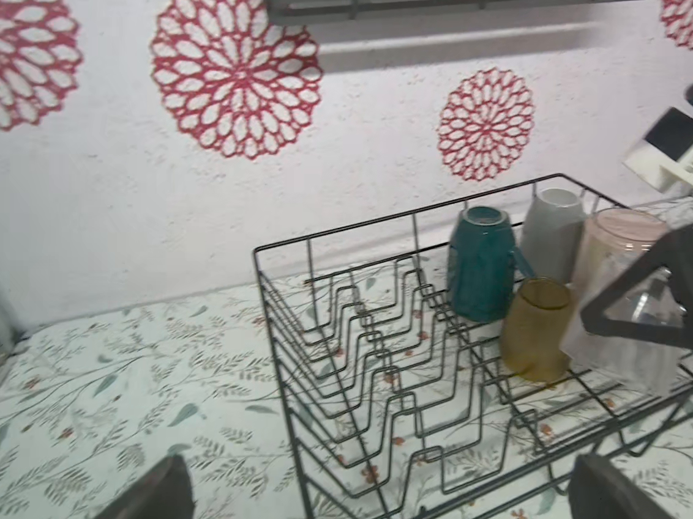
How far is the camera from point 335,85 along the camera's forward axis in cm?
54.1

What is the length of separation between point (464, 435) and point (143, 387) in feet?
1.137

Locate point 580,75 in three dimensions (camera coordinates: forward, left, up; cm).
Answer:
(59.7, -36.8, 27.2)

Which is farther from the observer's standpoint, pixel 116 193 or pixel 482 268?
pixel 116 193

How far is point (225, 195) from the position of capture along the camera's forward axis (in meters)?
0.585

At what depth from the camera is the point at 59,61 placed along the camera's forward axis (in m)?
0.477

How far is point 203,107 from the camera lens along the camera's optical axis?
1.724 ft

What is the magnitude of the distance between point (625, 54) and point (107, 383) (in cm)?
83.4

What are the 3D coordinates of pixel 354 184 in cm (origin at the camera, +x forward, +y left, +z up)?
(61.4, -1.5, 10.6)

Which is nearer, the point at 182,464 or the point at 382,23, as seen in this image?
the point at 182,464

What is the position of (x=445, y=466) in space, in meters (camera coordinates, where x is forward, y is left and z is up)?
(0.365, -0.090, -0.172)

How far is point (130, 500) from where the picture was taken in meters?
0.084

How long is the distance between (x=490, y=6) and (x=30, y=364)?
66.3 centimetres

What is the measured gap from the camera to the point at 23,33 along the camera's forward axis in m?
0.460

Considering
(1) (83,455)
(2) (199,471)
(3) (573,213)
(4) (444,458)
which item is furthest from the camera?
(3) (573,213)

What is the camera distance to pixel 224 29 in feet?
1.602

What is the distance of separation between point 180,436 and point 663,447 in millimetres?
454

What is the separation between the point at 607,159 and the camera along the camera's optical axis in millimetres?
680

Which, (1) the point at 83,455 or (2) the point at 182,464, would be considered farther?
(1) the point at 83,455

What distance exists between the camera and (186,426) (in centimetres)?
43.8

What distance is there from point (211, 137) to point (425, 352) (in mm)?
367

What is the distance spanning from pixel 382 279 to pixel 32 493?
0.410m

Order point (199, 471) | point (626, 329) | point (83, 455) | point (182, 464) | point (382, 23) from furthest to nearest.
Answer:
1. point (382, 23)
2. point (83, 455)
3. point (199, 471)
4. point (626, 329)
5. point (182, 464)
